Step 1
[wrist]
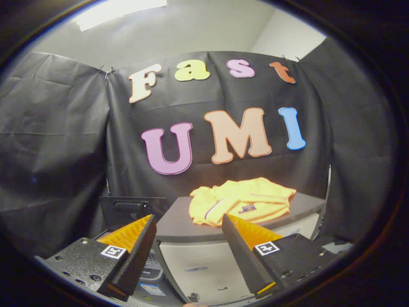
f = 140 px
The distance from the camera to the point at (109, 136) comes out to 29 inches.
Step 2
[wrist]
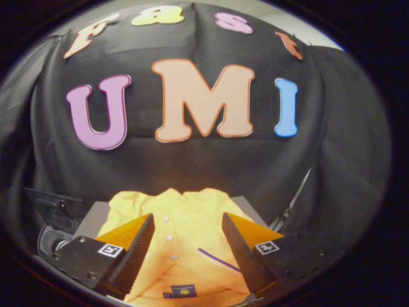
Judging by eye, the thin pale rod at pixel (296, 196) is 30 inches from the camera.
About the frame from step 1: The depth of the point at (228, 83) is 29 inches.
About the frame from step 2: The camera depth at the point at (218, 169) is 21 inches.
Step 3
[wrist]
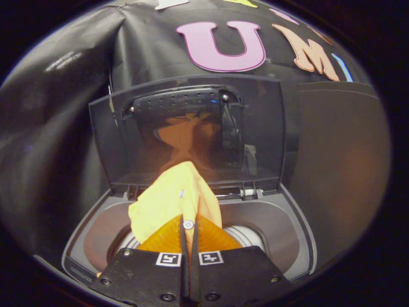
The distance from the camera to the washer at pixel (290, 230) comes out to 6 inches.
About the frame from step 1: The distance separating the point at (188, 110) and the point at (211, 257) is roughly 30 inches.
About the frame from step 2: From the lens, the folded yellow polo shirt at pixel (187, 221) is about 8 inches away.
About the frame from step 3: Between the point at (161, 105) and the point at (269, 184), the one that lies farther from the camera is the point at (269, 184).
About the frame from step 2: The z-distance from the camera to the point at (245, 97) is 17 inches.
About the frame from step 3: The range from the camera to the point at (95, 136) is 9 inches.
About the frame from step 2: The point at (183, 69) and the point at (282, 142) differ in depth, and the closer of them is the point at (183, 69).
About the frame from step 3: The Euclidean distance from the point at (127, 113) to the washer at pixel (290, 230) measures 13 inches.
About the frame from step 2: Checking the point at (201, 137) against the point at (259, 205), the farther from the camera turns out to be the point at (259, 205).
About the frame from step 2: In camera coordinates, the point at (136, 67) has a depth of 13 inches.
